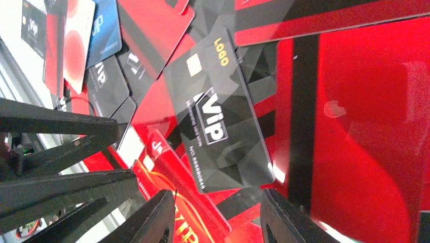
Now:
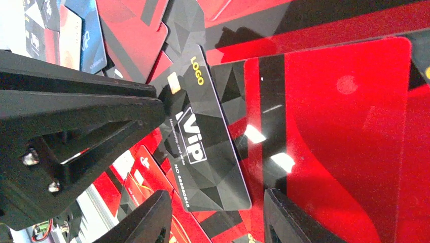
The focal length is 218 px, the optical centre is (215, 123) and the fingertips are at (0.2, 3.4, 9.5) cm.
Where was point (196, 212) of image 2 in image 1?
[212, 193]
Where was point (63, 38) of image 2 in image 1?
[69, 22]
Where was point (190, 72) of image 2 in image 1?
[213, 53]
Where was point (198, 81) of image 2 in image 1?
[221, 61]
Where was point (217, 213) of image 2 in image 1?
[236, 191]
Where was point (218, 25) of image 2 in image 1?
[249, 7]
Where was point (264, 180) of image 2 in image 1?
[291, 154]
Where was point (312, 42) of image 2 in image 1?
[347, 21]
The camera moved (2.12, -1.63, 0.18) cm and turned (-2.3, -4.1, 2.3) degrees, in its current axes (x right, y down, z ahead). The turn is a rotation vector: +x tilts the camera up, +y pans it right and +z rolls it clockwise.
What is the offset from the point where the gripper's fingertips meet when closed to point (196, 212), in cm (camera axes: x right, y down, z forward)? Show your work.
Same point in image 1: (212, 193)
Lens distortion: small
With the camera's turn undone = (212, 193) rotated by (2.3, 4.1, -2.3) degrees = (230, 183)
Parallax in x = 230 − 196 = 34 px
Pixels from centre = 230 − 215 = 15 px
Depth = (focal length × move right − pixels from centre × move ahead) / parallax = (218 × 2.12 − 15 × 0.18) / 34 = (462.16 − 2.7) / 34 = 459.46 / 34 = 13.5 cm
Right of the camera = (x − centre x) × depth / focal length = (196 − 215) × 13.5 / 218 = -1.2 cm
Down from the camera = (y − centre y) × depth / focal length = (212 − 123) × 13.5 / 218 = 5.5 cm
Offset = (right, down, depth) − fingertips = (-1.2, 5.5, 13.5) − (0.2, 3.4, 9.5) = (-1.4, 2.1, 4.0) cm
Between the fingers? no
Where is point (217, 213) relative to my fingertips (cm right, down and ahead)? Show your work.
Same point in image 1: (236, 191)
Lens distortion: small
With the camera's turn undone = (236, 191) rotated by (2.3, 4.1, -2.3) degrees = (254, 181)
Parallax in x = 254 − 217 = 37 px
Pixels from centre = 254 − 215 = 39 px
Depth = (focal length × move right − pixels from centre × move ahead) / parallax = (218 × 2.12 − 39 × 0.18) / 37 = (462.16 − 7.02) / 37 = 455.14 / 37 = 12.3 cm
Right of the camera = (x − centre x) × depth / focal length = (217 − 215) × 12.3 / 218 = 0.1 cm
Down from the camera = (y − centre y) × depth / focal length = (213 − 123) × 12.3 / 218 = 5.1 cm
Offset = (right, down, depth) − fingertips = (0.1, 5.1, 12.3) − (0.2, 3.4, 9.5) = (-0.1, 1.7, 2.8) cm
Between the fingers? no
